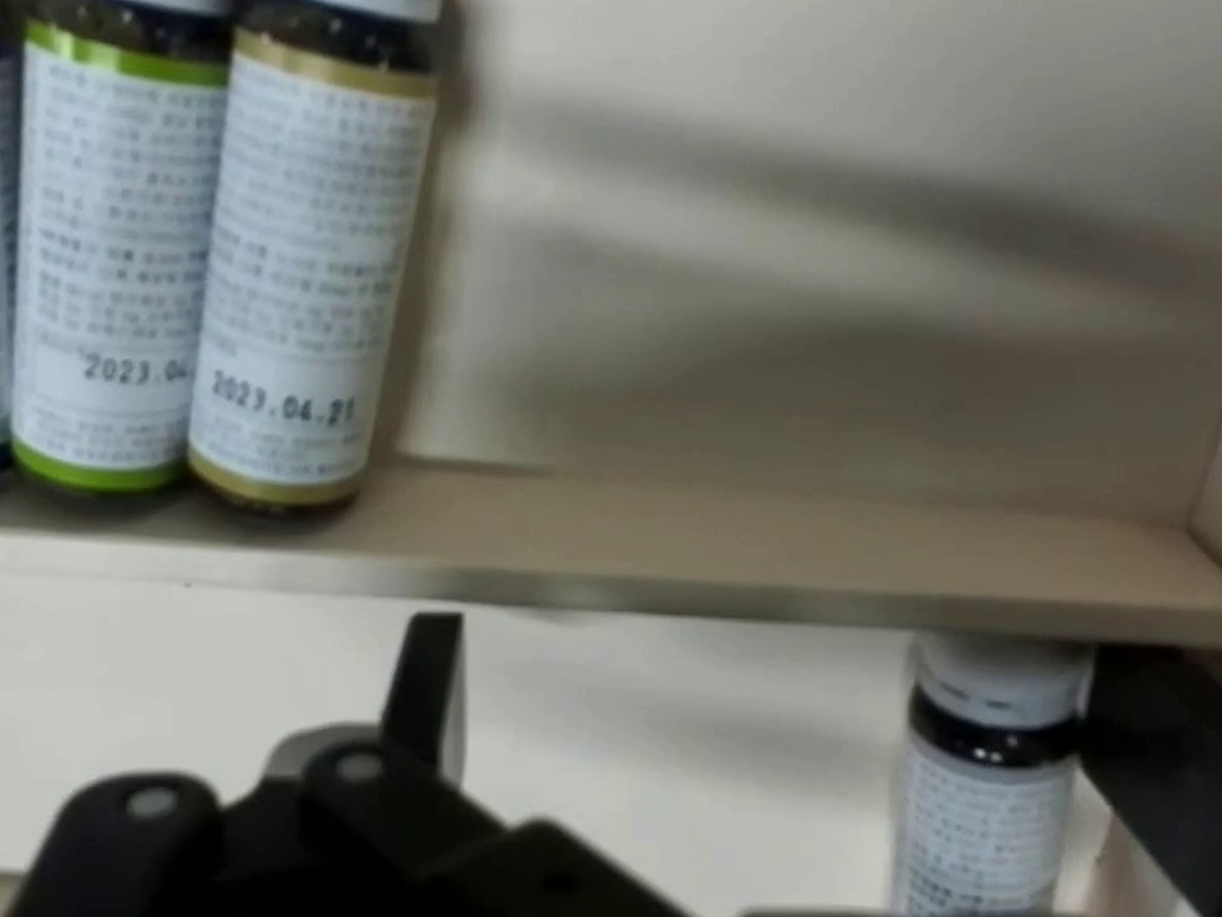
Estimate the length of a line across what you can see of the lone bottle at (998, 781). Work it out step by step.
Actual span ≈ 2.5 cm
Opposite edges: (899, 772), (1071, 789)
Span in pixels = sqrt((1071 - 899)^2 + (789 - 772)^2) = 173 px
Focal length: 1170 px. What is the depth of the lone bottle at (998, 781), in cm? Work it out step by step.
Distance = focal length * actual span / span in pixels = 1170 * 2.5 / 173 = 16.9 cm
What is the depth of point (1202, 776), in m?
0.132
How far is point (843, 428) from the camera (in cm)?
16.9
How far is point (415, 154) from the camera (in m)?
0.144
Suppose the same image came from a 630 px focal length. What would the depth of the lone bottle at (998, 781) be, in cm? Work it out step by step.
Distance = focal length * actual span / span in pixels = 630 * 2.5 / 173 = 9.1 cm
